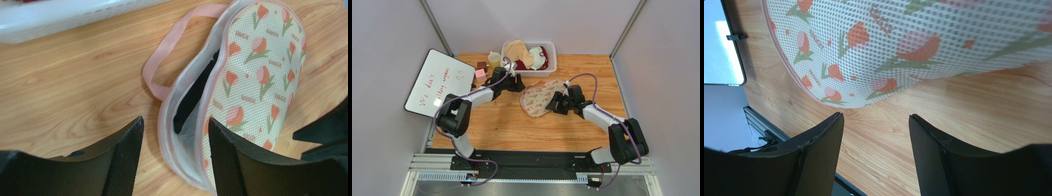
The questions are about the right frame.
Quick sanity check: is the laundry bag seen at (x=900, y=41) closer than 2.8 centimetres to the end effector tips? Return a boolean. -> False
